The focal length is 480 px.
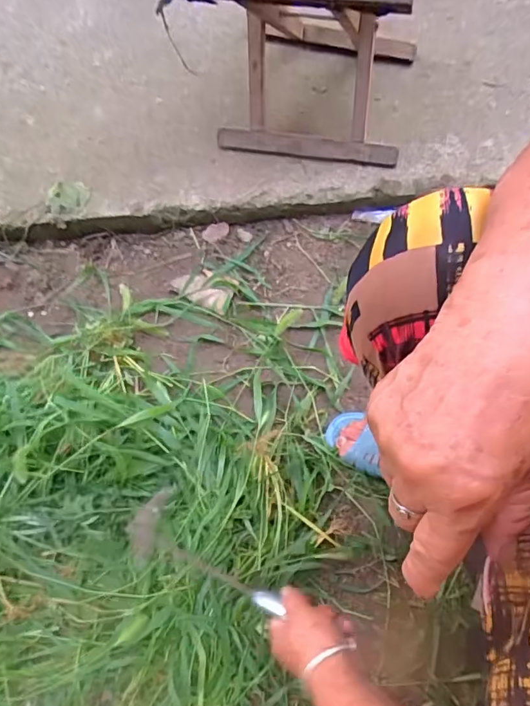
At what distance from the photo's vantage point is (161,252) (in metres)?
0.864

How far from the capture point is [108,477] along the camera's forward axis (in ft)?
2.196

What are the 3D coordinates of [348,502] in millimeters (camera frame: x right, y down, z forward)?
(116, 210, 634)

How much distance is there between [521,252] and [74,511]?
2.074 feet

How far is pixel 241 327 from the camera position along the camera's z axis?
30.28 inches

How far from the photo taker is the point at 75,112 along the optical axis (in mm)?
966

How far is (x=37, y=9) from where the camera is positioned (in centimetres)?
110.0

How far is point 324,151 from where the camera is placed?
827mm

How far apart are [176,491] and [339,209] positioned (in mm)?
514

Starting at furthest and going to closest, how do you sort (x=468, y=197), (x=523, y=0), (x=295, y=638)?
1. (x=523, y=0)
2. (x=295, y=638)
3. (x=468, y=197)

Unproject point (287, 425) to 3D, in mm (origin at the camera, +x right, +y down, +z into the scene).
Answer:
(36, 108, 689)

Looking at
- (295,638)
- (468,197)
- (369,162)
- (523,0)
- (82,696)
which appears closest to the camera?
(468,197)

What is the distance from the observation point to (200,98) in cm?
93.5

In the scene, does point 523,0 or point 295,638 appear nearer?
point 295,638

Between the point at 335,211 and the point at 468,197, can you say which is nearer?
the point at 468,197

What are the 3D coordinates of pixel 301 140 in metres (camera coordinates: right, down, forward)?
(0.067, -0.338, 0.838)

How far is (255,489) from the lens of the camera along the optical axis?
2.058 ft

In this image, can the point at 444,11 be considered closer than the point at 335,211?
No

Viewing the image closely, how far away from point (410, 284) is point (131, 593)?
21.93 inches

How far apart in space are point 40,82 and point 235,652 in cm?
102.9

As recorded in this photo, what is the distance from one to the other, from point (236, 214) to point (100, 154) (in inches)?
10.39

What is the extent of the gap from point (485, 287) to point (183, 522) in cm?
55.1

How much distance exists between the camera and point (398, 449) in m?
0.199
